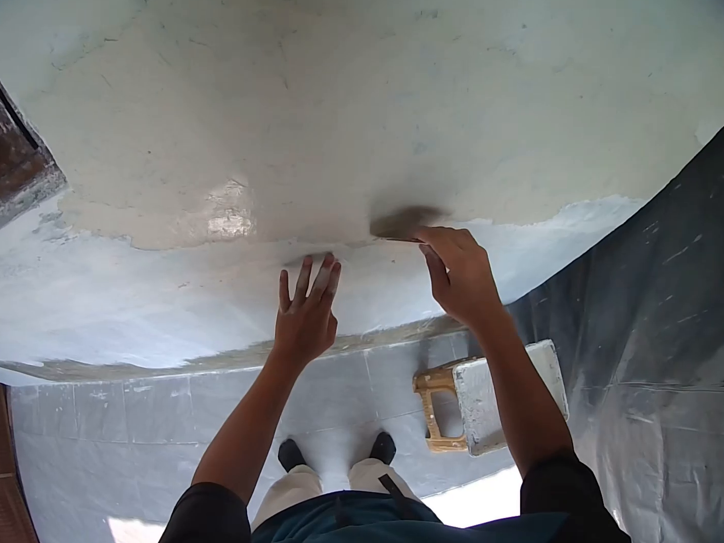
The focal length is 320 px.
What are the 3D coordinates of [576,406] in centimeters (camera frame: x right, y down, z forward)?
(78.5, 47.3, 86.1)

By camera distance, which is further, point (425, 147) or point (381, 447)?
point (381, 447)

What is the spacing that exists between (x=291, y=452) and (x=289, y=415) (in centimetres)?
16.1

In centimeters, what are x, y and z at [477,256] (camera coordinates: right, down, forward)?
(12.2, -1.7, 31.8)

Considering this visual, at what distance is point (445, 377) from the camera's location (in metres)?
1.043

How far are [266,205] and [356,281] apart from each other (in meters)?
0.269

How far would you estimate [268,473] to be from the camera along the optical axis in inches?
41.77

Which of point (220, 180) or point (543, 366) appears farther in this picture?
point (543, 366)

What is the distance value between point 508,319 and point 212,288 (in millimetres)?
423

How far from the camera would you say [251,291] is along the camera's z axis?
492mm

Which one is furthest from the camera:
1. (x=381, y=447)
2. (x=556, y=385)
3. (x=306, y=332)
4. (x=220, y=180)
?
(x=381, y=447)

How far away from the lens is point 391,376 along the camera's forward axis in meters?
1.307

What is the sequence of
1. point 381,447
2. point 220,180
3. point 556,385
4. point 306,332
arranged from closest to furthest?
point 220,180 < point 306,332 < point 556,385 < point 381,447

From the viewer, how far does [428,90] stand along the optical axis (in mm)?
211

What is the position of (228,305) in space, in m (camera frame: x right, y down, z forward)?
(-0.243, 0.060, 0.531)

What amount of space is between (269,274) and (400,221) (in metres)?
0.204

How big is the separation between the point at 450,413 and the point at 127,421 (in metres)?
1.513

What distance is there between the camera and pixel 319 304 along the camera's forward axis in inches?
17.39

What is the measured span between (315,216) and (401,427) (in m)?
1.127

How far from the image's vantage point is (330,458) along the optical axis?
3.555ft

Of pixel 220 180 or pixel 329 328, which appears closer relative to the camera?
pixel 220 180

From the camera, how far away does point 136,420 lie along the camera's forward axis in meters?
1.075

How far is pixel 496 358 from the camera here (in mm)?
327
